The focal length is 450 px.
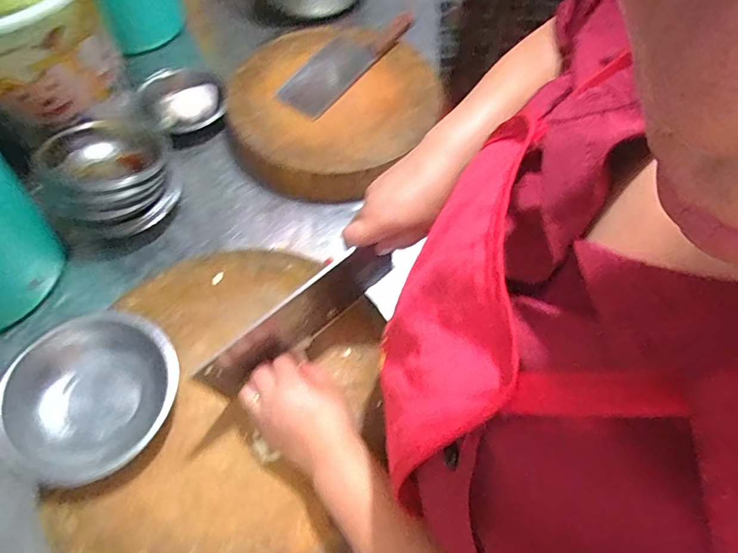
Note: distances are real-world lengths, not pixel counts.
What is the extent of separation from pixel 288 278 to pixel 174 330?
143 millimetres

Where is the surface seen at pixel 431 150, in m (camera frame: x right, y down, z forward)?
(0.056, -0.114, 0.408)

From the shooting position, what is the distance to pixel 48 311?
63.2 cm

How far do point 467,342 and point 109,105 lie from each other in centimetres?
75.7

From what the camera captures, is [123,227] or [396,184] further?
[123,227]

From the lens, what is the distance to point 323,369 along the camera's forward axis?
0.501m

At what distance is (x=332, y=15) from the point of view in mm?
968

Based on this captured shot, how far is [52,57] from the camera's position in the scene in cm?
61.7

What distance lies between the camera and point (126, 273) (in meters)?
0.676

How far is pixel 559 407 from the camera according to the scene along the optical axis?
187mm

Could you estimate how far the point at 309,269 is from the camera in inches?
22.16

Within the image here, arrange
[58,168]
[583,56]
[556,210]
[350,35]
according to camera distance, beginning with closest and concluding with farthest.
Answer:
[556,210] → [583,56] → [58,168] → [350,35]

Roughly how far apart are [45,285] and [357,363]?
1.511 ft

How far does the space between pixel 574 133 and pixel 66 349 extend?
0.500 meters

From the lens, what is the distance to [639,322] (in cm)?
15.9

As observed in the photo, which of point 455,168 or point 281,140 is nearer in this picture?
point 455,168

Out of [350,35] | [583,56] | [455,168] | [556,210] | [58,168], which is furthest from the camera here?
[350,35]

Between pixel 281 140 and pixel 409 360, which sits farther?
pixel 281 140

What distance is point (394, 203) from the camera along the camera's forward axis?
15.77 inches

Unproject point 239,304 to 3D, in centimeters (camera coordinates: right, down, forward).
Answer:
(-15.6, 3.4, 54.5)

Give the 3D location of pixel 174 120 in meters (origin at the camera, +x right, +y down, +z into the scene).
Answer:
(-0.344, -0.278, 0.802)

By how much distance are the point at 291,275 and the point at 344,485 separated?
0.859 feet

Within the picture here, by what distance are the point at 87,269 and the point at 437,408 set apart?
0.616 meters
